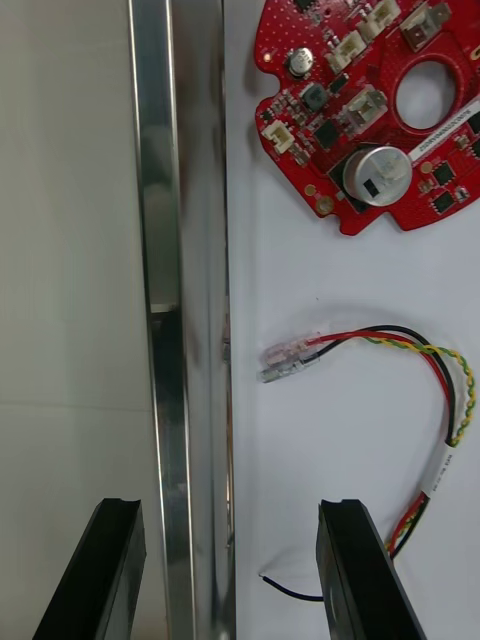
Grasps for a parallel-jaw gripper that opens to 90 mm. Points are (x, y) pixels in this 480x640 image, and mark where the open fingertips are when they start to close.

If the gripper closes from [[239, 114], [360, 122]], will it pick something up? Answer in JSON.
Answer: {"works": false, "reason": "finger_hits_object"}

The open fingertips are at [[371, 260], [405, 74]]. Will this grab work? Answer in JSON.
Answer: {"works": true}

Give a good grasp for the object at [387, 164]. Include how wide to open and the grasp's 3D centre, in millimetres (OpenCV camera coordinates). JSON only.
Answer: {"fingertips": [[348, 235], [387, 106]], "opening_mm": 38, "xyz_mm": [41, -44, 119]}

